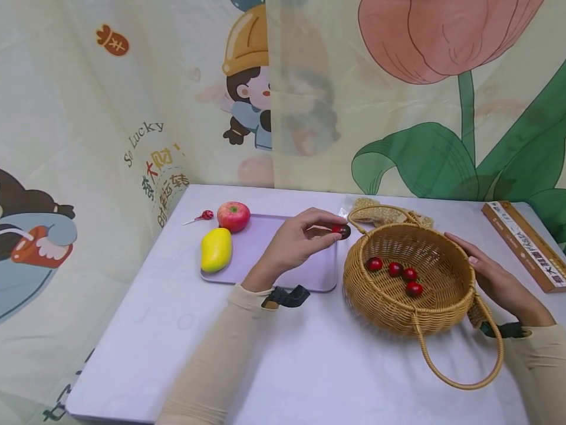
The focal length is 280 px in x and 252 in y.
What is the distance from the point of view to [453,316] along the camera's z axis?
42.4 cm

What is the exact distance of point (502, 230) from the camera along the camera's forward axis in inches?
25.90

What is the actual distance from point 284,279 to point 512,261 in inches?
21.64

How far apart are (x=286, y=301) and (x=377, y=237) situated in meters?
0.285

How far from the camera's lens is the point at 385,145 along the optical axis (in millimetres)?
659

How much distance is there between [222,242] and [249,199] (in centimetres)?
20.4

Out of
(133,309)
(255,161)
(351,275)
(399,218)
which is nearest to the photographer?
(351,275)

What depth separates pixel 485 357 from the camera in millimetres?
479

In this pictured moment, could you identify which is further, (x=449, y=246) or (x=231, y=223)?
(x=231, y=223)

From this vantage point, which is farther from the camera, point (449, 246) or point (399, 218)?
point (399, 218)

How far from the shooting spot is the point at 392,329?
460mm

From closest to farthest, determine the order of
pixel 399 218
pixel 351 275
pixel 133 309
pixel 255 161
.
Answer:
pixel 351 275
pixel 133 309
pixel 399 218
pixel 255 161

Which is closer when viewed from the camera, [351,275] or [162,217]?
[351,275]

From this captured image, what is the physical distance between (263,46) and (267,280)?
485 millimetres

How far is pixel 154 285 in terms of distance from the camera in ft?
2.016

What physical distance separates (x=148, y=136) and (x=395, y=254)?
27.84 inches

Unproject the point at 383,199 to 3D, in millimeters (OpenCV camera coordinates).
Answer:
(292, -43, 783)

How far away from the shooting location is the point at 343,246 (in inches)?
26.49

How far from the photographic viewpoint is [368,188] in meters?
0.777

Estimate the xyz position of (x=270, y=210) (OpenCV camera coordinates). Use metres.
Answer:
(-0.034, -0.006, 0.757)

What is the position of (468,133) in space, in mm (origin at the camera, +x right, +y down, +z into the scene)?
(423, -201, 605)

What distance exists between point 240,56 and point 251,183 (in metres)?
0.373

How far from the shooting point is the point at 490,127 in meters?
0.585
